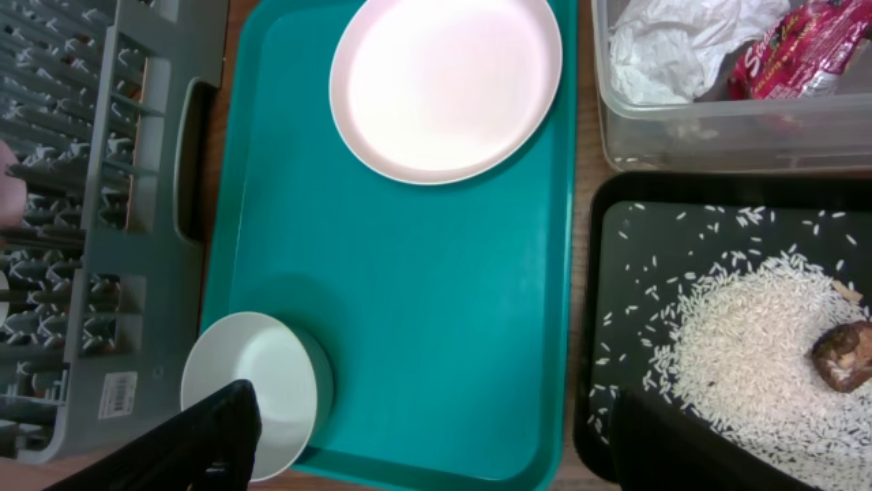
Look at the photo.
Which way must you shift to be aligned with the red wrapper located at column 804, row 48: left or right?
=> Right
Along the tool's pointing axis, how far past the tip is the red wrapper located at column 804, row 48 in cm?
=> 22.9 cm
For the gripper to line up with the red wrapper located at column 804, row 48, what vertical move in the tool frame is needed in cm?
=> 6.8 cm up
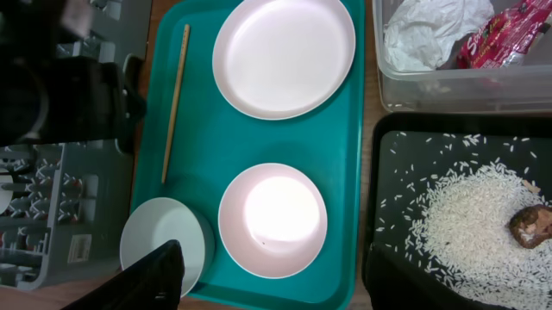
Which way must you shift to be aligned with the red wrapper: left or right?
=> Right
Along the tool's pointing axis, how far past the tip is the pinkish bowl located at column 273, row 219 in cm?
=> 19.9 cm
For the gripper to line up with the red wrapper, what vertical move in the tool frame is needed in cm?
=> 6.0 cm up
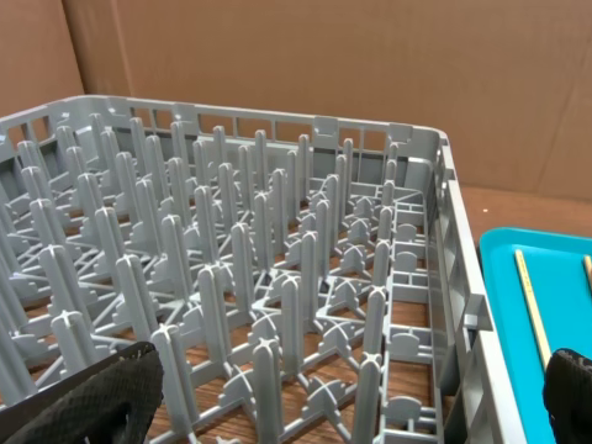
Which way must you shift to be aligned with the chopsticks located at column 532, row 307: left or right?
=> Right
Along the tool's pointing axis, how far past the tip is the chopsticks located at column 532, row 307 in cm?
=> 22.1 cm
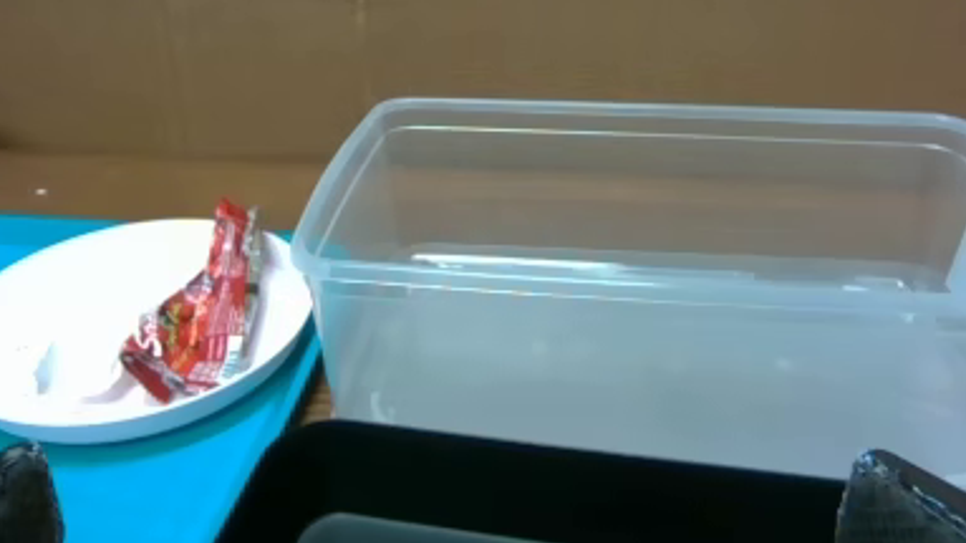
Which way must you shift to be aligned with the wrapper located at column 205, row 322: left or right?
=> Left
Along the tool's pointing axis, how far past the tip is the wrapper located at column 205, row 322 in cm?
=> 27.4 cm
